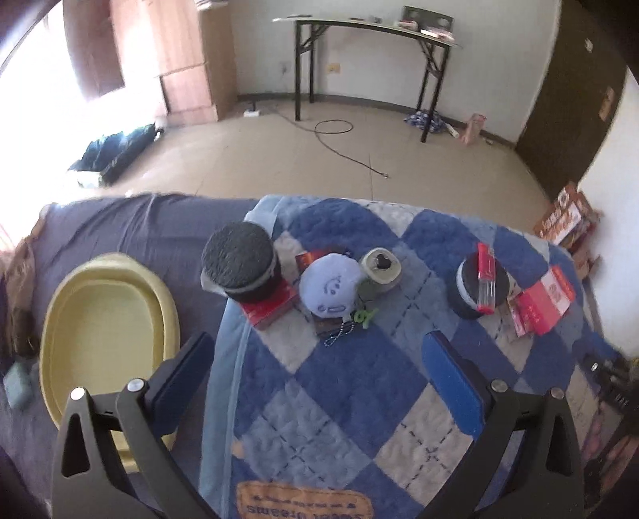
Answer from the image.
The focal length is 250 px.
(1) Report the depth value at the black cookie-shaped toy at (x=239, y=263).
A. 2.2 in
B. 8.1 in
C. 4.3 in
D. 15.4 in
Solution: B.
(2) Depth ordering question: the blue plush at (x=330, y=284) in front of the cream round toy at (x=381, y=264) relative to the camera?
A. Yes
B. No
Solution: A.
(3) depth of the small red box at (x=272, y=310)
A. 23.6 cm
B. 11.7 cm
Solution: A.
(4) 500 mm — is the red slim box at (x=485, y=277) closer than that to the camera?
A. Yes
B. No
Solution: A.
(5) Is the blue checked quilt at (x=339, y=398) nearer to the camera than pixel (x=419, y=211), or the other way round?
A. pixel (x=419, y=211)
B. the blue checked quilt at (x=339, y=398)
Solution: B.
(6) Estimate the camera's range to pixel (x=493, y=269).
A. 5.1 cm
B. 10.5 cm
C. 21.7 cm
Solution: C.
